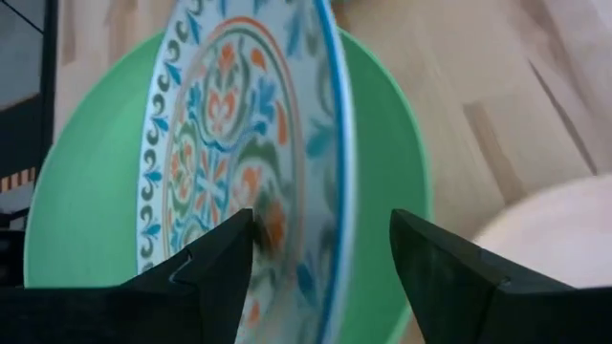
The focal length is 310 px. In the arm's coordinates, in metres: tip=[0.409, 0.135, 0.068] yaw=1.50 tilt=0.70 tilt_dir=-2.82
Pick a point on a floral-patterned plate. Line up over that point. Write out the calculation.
Floral-patterned plate: pixel (250, 146)
Where the gripper would land: (334, 223)
Offset right in the image ≈ -0.028 m
Offset up in the image ≈ 0.027 m
Image right, in the arm's axes = (cos(yaw), sin(yaw)) = (cos(1.50), sin(1.50)) = (0.071, 0.997)
Image up, in the arm's axes = (-sin(yaw), cos(yaw)) = (-0.997, 0.071)
Move = offset right × image right + offset up × image up = -0.028 × (0.071, 0.997) + 0.027 × (-0.997, 0.071) = (-0.029, -0.026) m
Goal = tip + move = (0.409, 0.135) + (-0.029, -0.026) = (0.380, 0.109) m
Length of the move = √((-0.029)² + (-0.026)²) = 0.039 m
Lined up already (within 0.02 m)? 0.039 ≥ 0.02, so no
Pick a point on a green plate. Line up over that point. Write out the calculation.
Green plate: pixel (79, 234)
Where the gripper would land: (334, 223)
Offset right in the image ≈ -0.194 m
Offset up in the image ≈ 0.003 m
Image right, in the arm's axes = (cos(yaw), sin(yaw)) = (cos(1.50), sin(1.50)) = (0.071, 0.997)
Image up, in the arm's axes = (-sin(yaw), cos(yaw)) = (-0.997, 0.071)
Move = offset right × image right + offset up × image up = -0.194 × (0.071, 0.997) + 0.003 × (-0.997, 0.071) = (-0.017, -0.193) m
Goal = tip + move = (0.409, 0.135) + (-0.017, -0.193) = (0.392, -0.058) m
Length of the move = √((-0.017)² + (-0.193)²) = 0.194 m
Lined up already (within 0.02 m)? 0.194 ≥ 0.02, so no
